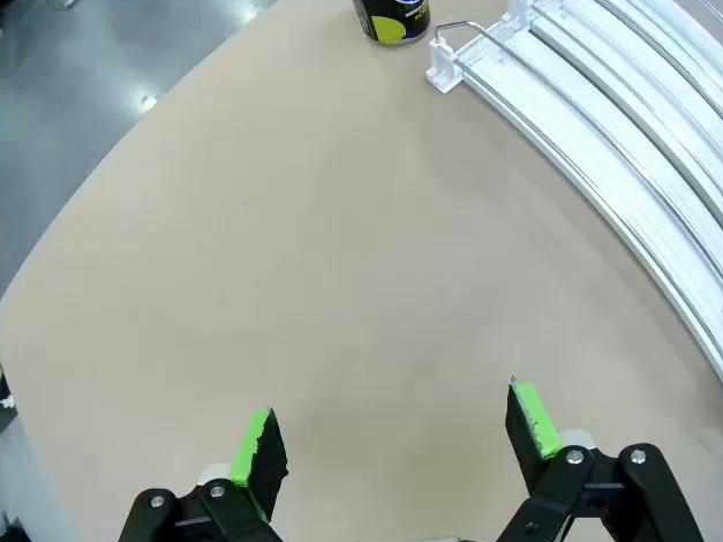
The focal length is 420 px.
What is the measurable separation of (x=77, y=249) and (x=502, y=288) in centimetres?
33.6

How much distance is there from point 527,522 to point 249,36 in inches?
14.00

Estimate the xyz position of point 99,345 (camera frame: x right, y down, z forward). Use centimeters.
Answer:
(-20.9, 5.9, 28.5)

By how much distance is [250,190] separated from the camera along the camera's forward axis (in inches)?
10.77

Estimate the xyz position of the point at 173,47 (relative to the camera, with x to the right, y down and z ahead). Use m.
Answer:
(-0.761, -0.909, 1.410)

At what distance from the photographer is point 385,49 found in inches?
10.62

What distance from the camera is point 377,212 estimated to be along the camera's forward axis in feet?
0.83

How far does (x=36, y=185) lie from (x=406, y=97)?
2010mm

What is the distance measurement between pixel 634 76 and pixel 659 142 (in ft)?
0.17

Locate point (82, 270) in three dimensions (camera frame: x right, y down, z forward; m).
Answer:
(-0.236, -0.001, 0.300)

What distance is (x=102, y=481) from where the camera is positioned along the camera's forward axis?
0.27m

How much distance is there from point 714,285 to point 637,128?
0.12 m

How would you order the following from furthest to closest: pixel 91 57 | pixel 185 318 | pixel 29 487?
pixel 91 57
pixel 29 487
pixel 185 318

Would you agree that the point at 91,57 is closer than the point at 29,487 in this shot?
No

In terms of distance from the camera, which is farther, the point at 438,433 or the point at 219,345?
the point at 219,345

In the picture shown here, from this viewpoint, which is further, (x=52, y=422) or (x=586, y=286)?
(x=52, y=422)

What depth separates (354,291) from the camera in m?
0.25

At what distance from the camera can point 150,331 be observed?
0.28 m

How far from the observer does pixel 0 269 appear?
1.50m

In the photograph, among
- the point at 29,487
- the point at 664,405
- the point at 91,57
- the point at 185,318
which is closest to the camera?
the point at 664,405

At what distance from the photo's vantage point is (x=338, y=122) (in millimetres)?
268

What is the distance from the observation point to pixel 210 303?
268mm

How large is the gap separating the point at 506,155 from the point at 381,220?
0.292 feet
